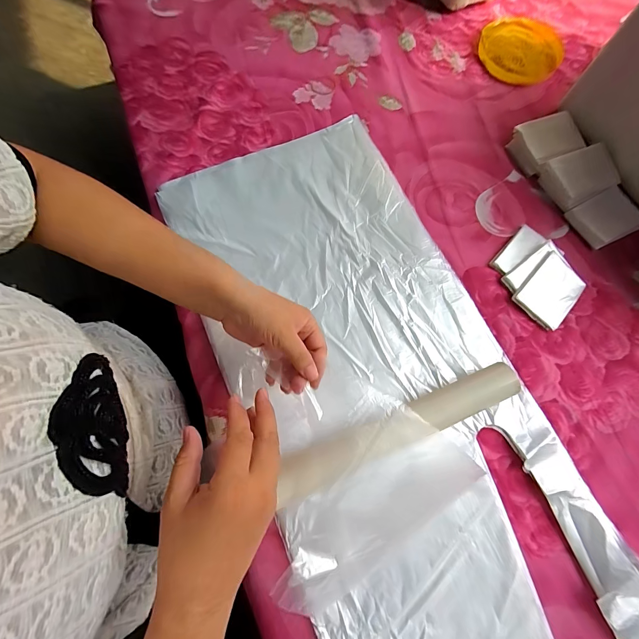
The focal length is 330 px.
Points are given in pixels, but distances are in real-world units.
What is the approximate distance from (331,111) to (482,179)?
0.824 ft

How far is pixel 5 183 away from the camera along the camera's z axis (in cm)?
23.8

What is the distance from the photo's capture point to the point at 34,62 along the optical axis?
129.3 cm

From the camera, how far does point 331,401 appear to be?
0.376 m

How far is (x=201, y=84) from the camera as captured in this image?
1.696 ft

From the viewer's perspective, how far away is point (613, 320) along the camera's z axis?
415 mm

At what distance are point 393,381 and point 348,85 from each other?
0.464 meters

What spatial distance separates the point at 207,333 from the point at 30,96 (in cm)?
172.4

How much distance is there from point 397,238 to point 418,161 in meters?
0.136

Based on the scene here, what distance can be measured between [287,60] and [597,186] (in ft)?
1.644

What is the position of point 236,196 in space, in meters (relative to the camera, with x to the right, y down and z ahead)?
(-0.115, -0.171, 0.453)

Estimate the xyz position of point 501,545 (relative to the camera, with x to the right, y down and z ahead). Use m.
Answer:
(0.187, 0.231, 0.335)

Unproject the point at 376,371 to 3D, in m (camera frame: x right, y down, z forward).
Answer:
(0.068, 0.061, 0.386)

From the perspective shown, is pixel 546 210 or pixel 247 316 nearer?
pixel 247 316

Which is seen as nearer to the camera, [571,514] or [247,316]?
[247,316]

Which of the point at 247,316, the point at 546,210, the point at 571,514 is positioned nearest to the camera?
the point at 247,316

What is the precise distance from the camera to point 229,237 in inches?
17.11

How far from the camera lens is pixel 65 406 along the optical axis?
218 millimetres

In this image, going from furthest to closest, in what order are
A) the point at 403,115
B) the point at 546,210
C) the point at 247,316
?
1. the point at 403,115
2. the point at 546,210
3. the point at 247,316

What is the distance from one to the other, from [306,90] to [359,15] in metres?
0.180

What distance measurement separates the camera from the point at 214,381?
380 millimetres

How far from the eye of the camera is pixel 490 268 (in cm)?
43.0

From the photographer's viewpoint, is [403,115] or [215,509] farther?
[403,115]
